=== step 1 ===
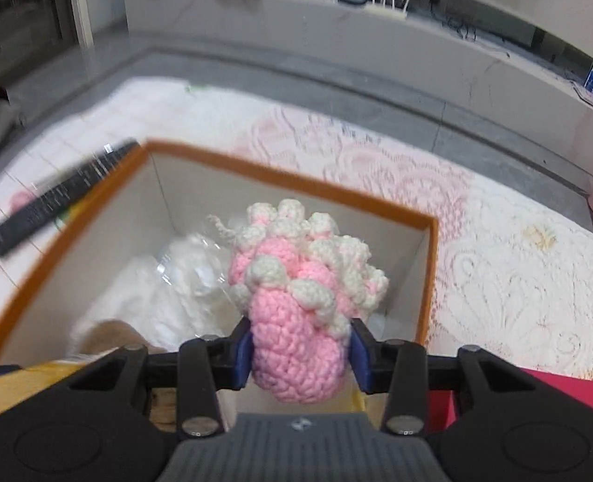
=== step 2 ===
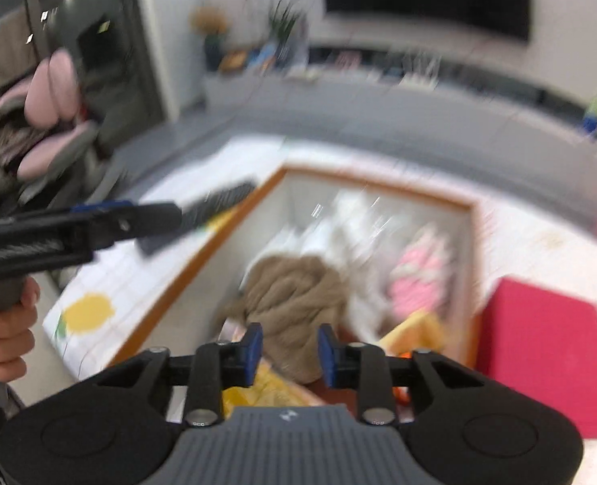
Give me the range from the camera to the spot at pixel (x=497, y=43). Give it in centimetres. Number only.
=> 108.6
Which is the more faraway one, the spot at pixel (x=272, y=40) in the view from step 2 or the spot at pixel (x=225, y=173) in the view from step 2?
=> spot at pixel (x=272, y=40) in the view from step 2
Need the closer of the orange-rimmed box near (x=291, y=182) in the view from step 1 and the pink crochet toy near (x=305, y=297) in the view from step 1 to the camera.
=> pink crochet toy
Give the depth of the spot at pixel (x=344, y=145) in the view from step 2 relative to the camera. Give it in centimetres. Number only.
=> 151.5
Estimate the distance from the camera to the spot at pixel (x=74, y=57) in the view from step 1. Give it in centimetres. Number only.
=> 164.6
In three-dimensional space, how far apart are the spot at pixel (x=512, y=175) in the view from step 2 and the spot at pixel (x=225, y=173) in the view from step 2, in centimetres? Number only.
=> 140.8
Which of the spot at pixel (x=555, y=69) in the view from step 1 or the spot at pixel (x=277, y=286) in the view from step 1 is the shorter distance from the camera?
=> spot at pixel (x=277, y=286) in the view from step 1
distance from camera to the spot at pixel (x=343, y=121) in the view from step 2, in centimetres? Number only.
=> 174.4
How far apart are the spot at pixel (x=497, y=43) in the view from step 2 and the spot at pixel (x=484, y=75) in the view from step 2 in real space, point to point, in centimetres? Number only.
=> 22.7
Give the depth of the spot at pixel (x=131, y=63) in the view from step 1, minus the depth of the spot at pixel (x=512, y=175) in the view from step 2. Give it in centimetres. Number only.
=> 28.0
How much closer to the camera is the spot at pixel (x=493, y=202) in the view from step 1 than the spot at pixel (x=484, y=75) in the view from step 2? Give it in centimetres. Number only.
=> 86.9
